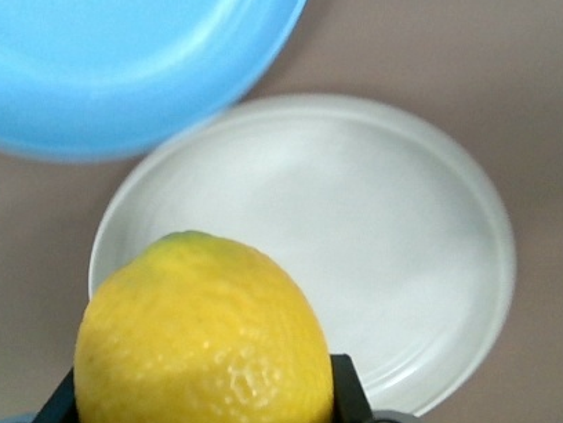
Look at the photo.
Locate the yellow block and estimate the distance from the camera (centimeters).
I don't see a yellow block.
I'd like to know the distance between pixel (x=385, y=108) and pixel (x=341, y=53). Report lengths in centimeters. Tell me briefly.
About 3.3 cm, straight-line.
Depth of pixel (x=71, y=259) from the viewer? Report lengths in centimeters. Tell me briefly.
The depth is 28.0 cm.
Locate the pale beige plate and estimate the distance from the camera (centimeters).
(x=399, y=232), 27.1 cm
Is the yellow lemon at (x=202, y=376) more than 30 cm from where the picture was taken? Yes or no?
no
